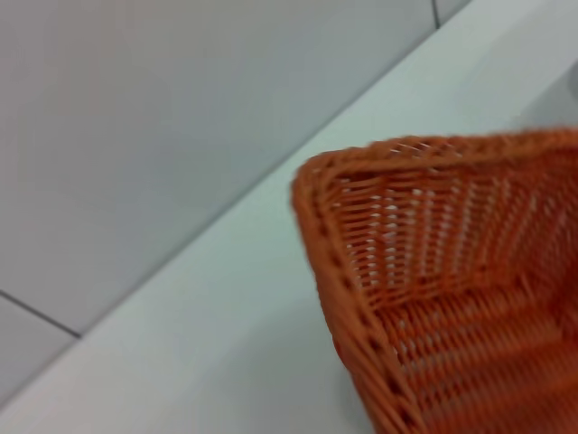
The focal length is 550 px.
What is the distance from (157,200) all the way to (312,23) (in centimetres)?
17.6

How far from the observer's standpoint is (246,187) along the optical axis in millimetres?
463

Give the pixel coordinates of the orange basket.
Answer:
(452,298)

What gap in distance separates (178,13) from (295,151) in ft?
0.556

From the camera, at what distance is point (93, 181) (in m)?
0.378

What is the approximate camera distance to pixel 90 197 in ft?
1.262

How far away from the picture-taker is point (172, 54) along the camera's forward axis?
0.354m

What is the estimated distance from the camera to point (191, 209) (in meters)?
0.447

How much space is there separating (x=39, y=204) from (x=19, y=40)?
112mm

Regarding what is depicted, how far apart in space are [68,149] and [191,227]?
0.128 meters

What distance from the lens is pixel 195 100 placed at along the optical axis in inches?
15.23

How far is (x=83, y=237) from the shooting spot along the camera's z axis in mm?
401

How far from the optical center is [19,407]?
41.8 centimetres

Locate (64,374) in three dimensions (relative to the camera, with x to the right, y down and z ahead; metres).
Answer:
(-0.164, 0.117, 0.417)

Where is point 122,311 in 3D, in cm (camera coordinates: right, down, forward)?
(-12.4, 7.1, 42.8)
